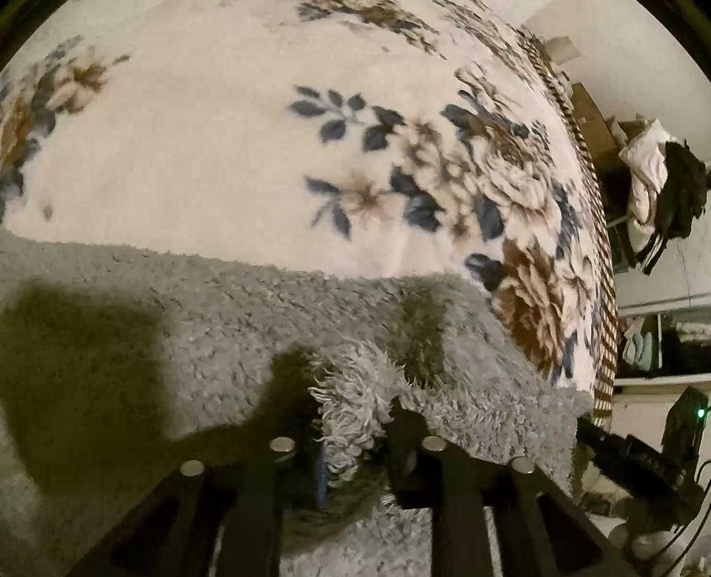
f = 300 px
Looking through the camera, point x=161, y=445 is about 9 cm away.
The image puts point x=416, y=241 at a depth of 18 cm.
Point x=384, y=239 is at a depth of 17 cm.
